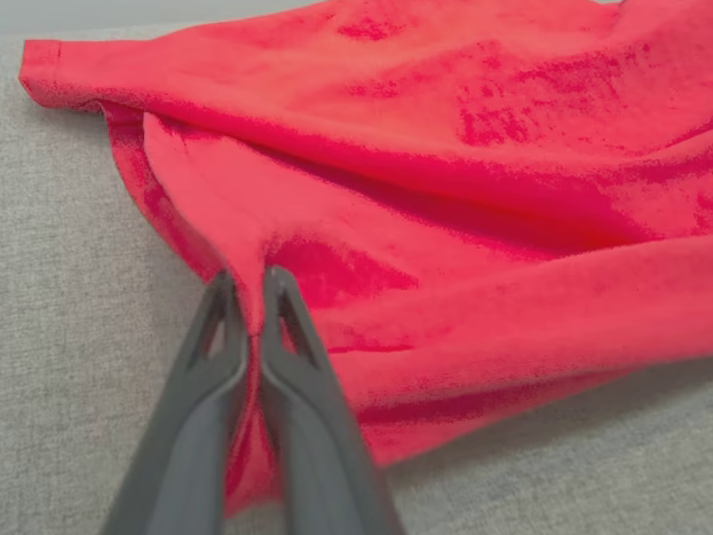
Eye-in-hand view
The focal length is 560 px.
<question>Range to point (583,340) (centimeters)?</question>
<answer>17.9 centimeters</answer>
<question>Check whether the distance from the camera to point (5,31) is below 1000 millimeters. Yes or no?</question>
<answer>yes</answer>
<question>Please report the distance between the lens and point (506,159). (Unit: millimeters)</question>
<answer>219 millimeters</answer>
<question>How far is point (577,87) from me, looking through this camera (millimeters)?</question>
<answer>251 millimeters</answer>
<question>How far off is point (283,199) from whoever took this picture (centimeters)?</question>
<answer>20.4 centimeters</answer>
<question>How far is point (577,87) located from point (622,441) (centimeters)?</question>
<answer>14.3 centimeters</answer>
